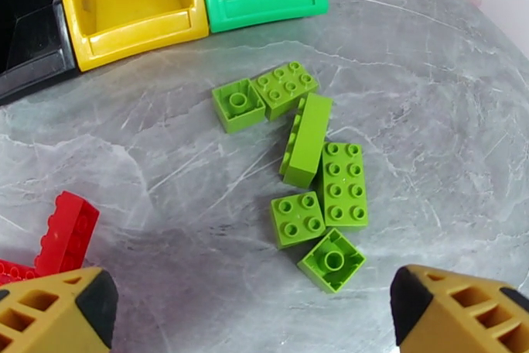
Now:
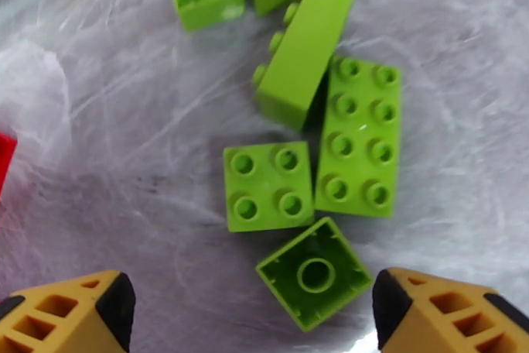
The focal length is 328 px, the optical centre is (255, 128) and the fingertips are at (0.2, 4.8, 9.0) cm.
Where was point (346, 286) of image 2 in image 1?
[351, 264]
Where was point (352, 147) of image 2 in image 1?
[340, 190]
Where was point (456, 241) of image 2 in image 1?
[410, 238]
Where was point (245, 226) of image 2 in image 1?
[292, 239]
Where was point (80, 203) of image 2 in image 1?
[167, 250]
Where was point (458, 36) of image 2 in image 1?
[394, 116]
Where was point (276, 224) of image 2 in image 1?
[308, 236]
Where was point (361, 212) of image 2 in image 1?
[351, 224]
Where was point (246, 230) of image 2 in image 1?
[292, 242]
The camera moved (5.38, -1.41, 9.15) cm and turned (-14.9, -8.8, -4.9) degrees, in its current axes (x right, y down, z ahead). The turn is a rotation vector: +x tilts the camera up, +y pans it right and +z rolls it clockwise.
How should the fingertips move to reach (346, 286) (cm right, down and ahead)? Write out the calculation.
Match in image 1: (351, 264)
Lens distortion: small
With the camera's turn undone = (351, 264) rotated by (14.9, 8.8, 4.9) degrees = (391, 186)
Shift in y = 186 − 286 = -100 px
Pixels from centre = 186 − 128 = 58 px
Depth = (focal length × move down − pixels from centre × move ahead) ÷ shift = (328 × (-1.41) − 58 × 9.15) ÷ (-100) = (-462.48 − 530.7) ÷ (-100) = -993.18 ÷ (-100) = 9.9 cm
Right of the camera ≈ 3.1 cm
Down from the camera ≈ 5.4 cm
Offset = (right, down, depth) − fingertips = (3.1, 5.4, 9.9) − (0.2, 4.8, 9.0) = (2.9, 0.6, 0.9) cm
Would the fingertips close on that exact spot? maybe
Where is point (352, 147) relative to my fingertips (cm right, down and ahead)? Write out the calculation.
Match in image 1: (340, 190)
Lens distortion: too large to triangulate
Depth ≈ 11.7 cm
Right of the camera = (x − centre x) × depth ÷ focal length = (352 − 255) × 11.7 ÷ 328 = 3.5 cm
Down from the camera = (y − centre y) × depth ÷ focal length = (147 − 128) × 11.7 ÷ 328 = 0.7 cm
Offset = (right, down, depth) − fingertips = (3.5, 0.7, 11.7) − (0.2, 4.8, 9.0) = (3.3, -4.1, 2.7) cm
Would the fingertips close on that exact spot? no
